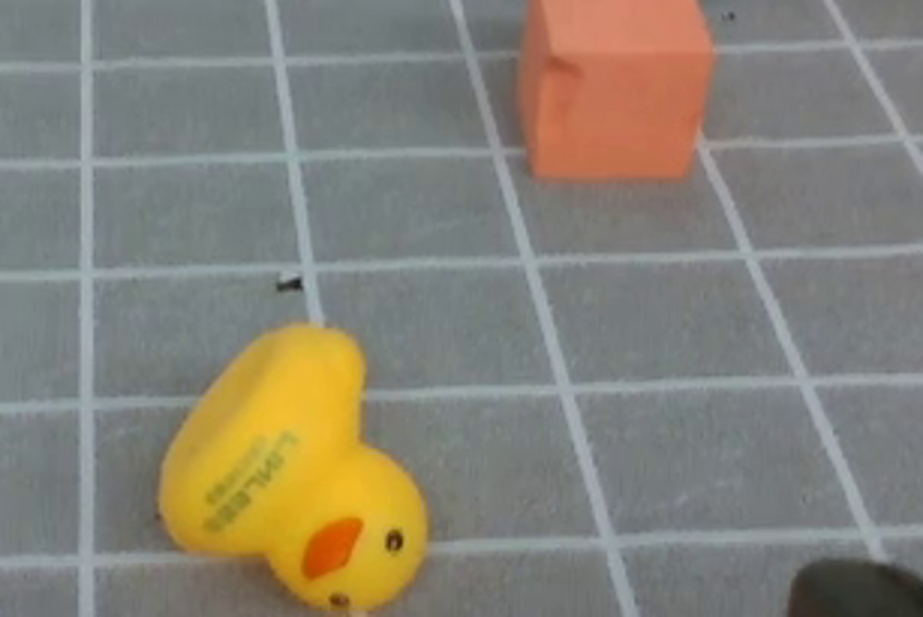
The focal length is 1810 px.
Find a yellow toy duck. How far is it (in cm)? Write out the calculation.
Position in the image: (293, 474)
Edges: (192, 408), (428, 515)
Size in the image = sqrt((428 - 192)^2 + (515 - 408)^2) = 259 px
Physical size ≈ 4.8 cm
Distance = focal length * physical size / size in the image = 1810 * 4.8 / 259 = 33.5 cm
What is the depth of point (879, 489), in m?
0.361
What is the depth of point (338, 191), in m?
0.429
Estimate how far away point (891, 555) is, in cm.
34.8
